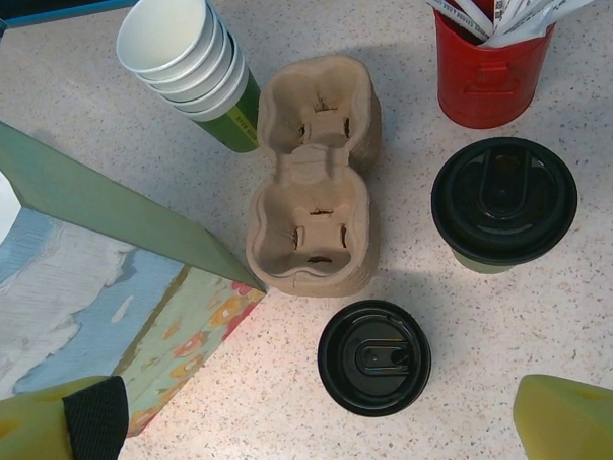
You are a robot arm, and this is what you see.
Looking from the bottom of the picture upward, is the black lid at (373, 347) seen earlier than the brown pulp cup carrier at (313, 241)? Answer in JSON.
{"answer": "yes"}
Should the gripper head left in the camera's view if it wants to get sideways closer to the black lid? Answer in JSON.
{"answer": "no"}
